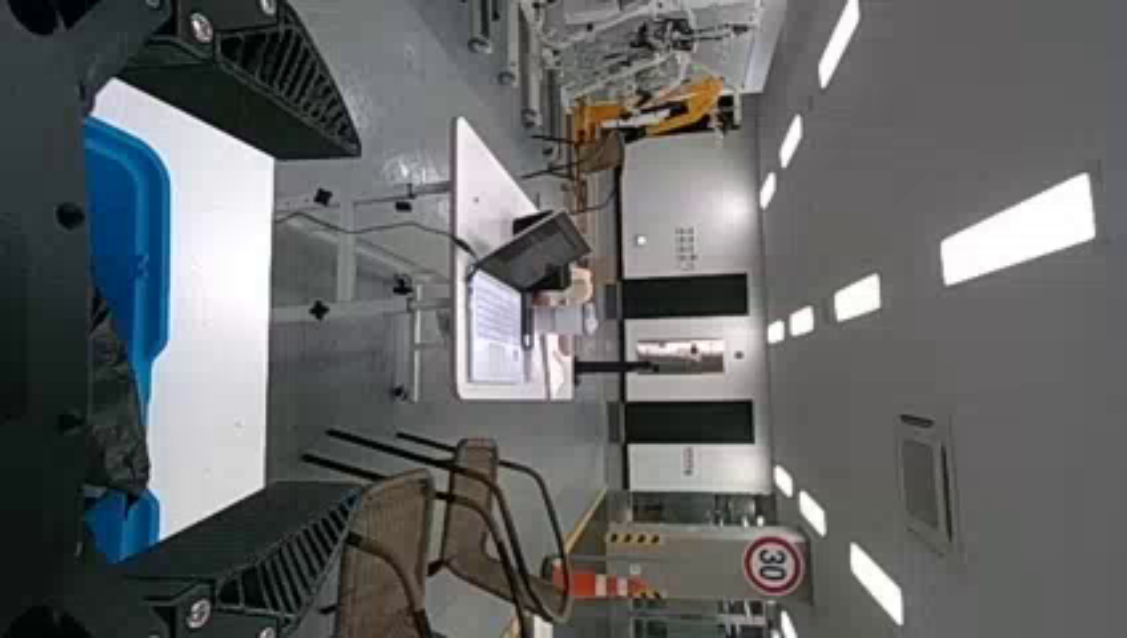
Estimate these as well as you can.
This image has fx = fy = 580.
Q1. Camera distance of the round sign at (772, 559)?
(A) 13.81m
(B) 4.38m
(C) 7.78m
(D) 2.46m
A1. B

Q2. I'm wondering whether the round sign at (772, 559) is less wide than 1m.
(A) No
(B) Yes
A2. B

